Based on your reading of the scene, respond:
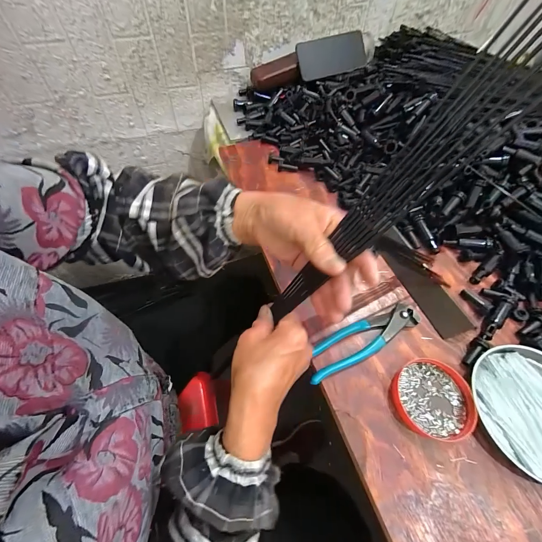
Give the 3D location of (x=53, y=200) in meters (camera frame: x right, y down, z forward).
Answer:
(-0.191, -0.062, 0.228)

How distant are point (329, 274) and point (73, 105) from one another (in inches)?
29.00

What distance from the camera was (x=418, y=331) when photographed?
33.6 centimetres

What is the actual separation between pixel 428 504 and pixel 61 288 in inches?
15.12

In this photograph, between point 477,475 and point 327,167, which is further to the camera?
point 327,167

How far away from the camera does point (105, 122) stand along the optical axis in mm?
643

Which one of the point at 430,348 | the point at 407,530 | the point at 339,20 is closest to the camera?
the point at 407,530

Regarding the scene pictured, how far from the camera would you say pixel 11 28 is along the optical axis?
0.480 metres

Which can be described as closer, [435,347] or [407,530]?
[407,530]

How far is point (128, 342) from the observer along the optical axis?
0.891ft

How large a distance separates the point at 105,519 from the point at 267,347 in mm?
155

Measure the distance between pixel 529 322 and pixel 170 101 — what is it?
33.21 inches

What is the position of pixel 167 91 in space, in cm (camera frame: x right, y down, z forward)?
(-25.8, -44.5, 64.3)

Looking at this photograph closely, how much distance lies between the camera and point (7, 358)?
0.162 meters

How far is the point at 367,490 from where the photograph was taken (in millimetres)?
251

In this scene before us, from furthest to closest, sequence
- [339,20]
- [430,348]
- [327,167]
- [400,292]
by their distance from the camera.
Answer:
[339,20], [327,167], [400,292], [430,348]

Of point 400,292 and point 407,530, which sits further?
point 400,292

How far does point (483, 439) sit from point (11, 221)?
477mm

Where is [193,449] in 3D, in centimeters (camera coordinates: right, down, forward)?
(-6.9, 15.8, 23.0)

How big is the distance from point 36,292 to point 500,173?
659 mm

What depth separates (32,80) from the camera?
542mm

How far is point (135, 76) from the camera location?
23.58 inches

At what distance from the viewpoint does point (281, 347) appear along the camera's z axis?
9.53 inches
